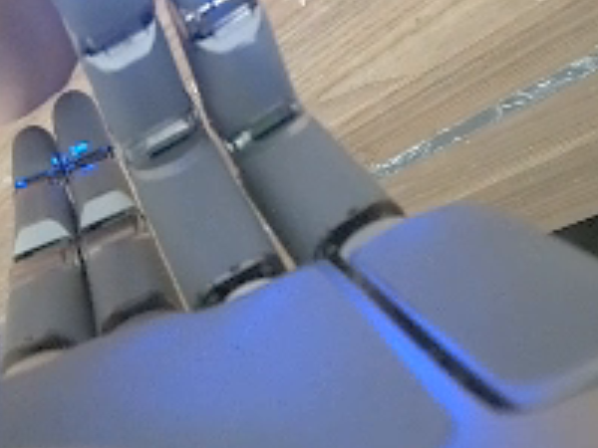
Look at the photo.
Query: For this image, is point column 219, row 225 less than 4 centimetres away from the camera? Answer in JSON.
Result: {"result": false}
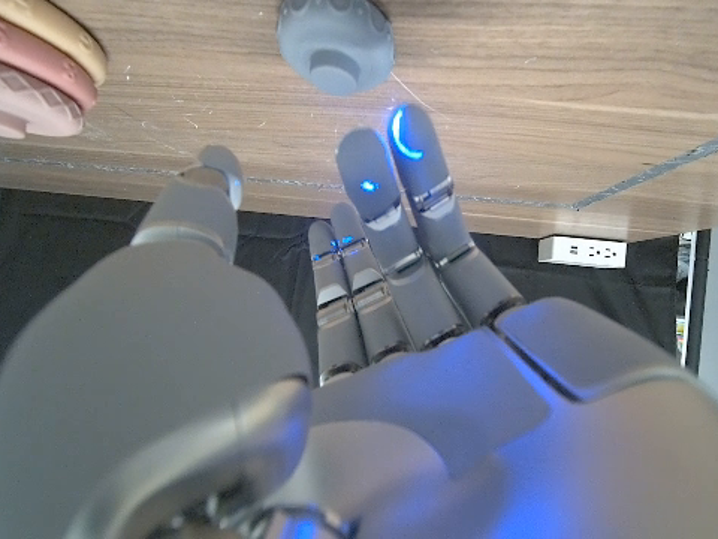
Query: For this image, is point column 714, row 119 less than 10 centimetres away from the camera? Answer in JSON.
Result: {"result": false}
